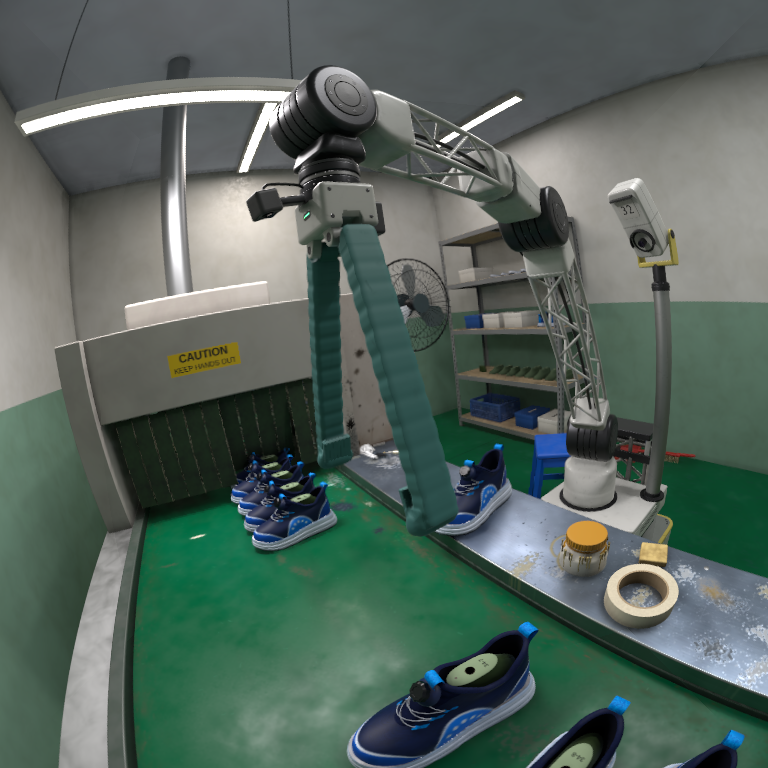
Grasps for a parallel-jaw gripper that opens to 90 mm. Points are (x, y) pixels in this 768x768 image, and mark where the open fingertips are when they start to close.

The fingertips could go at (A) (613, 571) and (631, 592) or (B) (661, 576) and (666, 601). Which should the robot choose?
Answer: A

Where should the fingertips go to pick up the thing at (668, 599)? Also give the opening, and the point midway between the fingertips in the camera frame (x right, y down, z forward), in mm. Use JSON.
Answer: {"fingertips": [[655, 601], [680, 607]], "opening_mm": 42, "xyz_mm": [394, 307, 325]}

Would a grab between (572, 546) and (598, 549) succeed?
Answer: No

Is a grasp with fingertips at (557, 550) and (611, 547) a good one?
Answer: Yes

